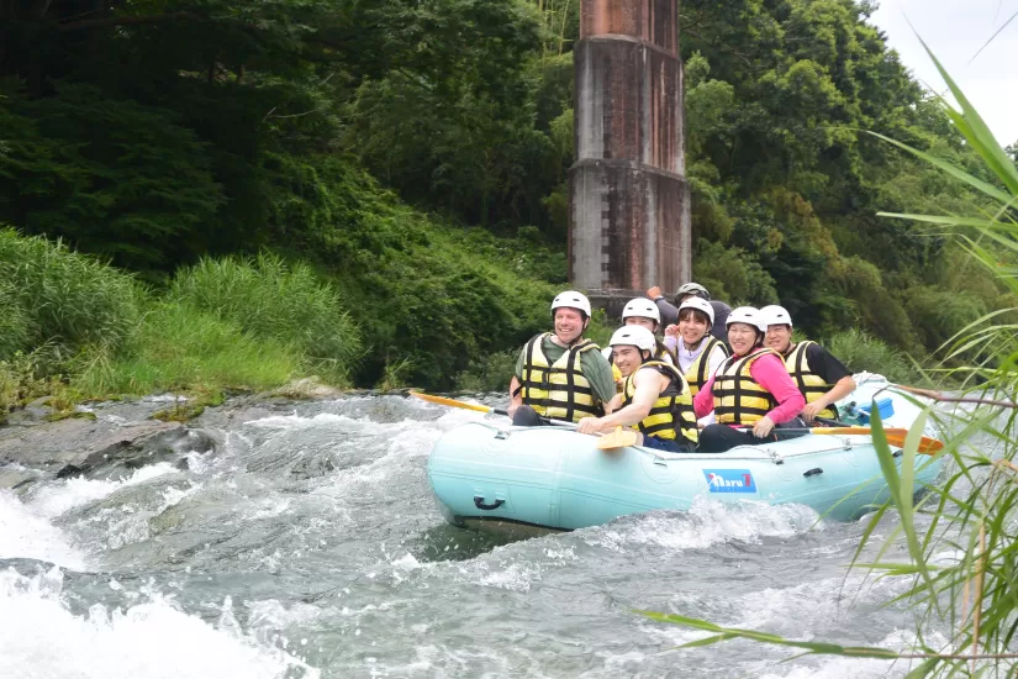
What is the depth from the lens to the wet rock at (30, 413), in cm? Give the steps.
Edges: (0, 425), (54, 409)
Actual size parallel to the image plane ≈ 43.7 cm
Size in the image = √((54 − 0)² + (425 − 409)²) = 56 px
Focal length ≈ 1160 px
Distance from the camera = focal length × actual size / size in the image = 1160 × 43.7 / 56 = 905.2 cm
